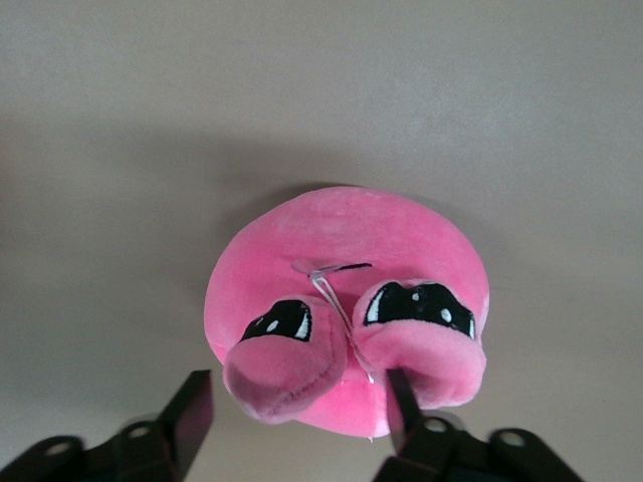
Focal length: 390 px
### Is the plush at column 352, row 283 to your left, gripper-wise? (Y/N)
N

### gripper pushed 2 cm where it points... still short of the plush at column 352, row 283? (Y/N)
Y

